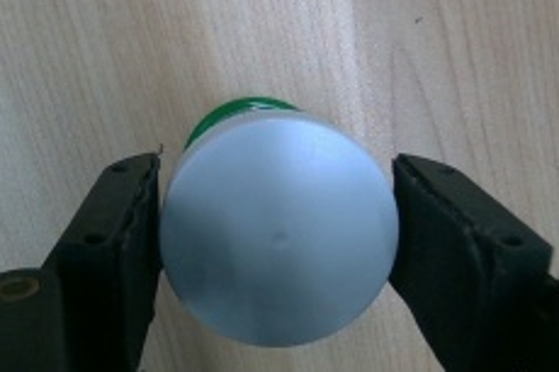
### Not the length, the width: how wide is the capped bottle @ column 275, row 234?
0.038 m.

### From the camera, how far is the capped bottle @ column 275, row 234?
0.081 m.

